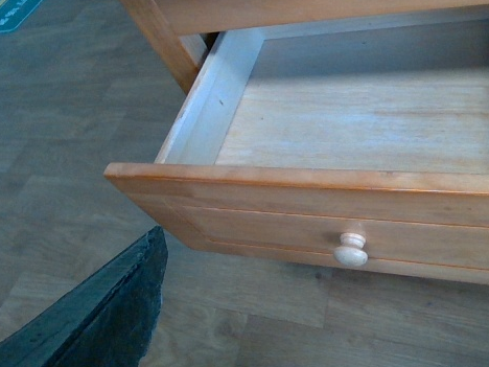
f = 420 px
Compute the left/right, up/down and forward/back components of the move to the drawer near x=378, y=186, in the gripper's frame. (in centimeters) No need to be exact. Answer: Right 4 cm, down 7 cm and forward 12 cm.
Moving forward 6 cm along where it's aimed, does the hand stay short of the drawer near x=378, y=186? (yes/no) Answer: Yes.
